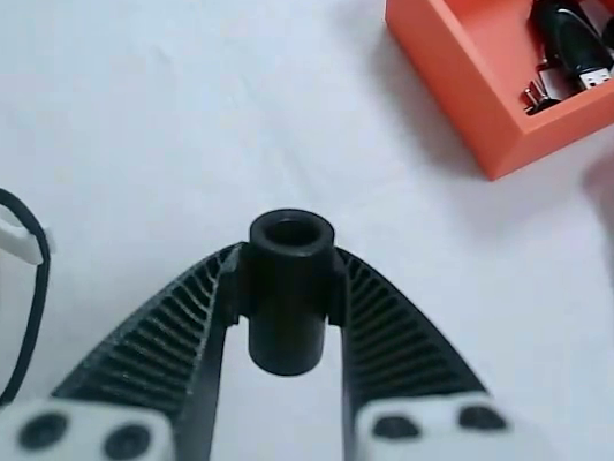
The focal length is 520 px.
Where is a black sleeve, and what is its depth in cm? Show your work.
Location: (288, 307)
Opposite edges: (293, 209), (293, 376)
Size in the image = 376 − 209 = 167 px
True size ≈ 4.5 cm
Distance = focal length × true size ÷ size in the image = 520 × 4.5 ÷ 167 = 14.0 cm
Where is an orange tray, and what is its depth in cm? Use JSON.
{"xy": [500, 45], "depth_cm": 25.5}
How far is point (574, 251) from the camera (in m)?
0.219
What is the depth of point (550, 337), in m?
0.209
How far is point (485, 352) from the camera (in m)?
0.209
